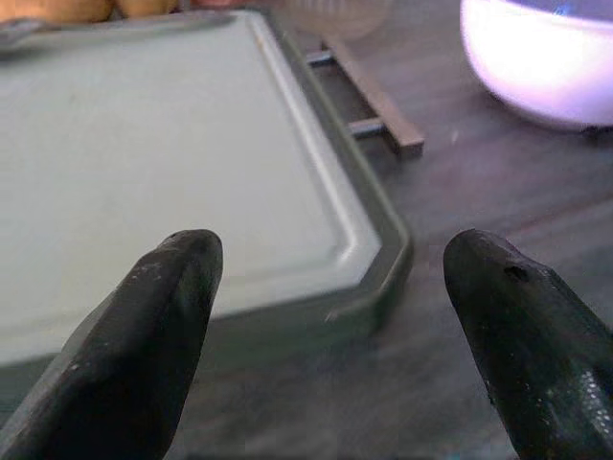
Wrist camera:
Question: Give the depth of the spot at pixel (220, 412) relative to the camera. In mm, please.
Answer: Somewhere near 114 mm.

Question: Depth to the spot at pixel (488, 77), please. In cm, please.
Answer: Maybe 19.2 cm.

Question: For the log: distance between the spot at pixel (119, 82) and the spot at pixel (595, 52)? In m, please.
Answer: Approximately 0.228 m.

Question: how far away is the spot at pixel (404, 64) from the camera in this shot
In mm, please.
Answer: Roughly 262 mm from the viewpoint.

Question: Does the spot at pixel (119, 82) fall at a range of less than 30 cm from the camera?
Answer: yes

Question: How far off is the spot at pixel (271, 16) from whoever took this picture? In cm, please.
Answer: 28.0 cm, roughly.

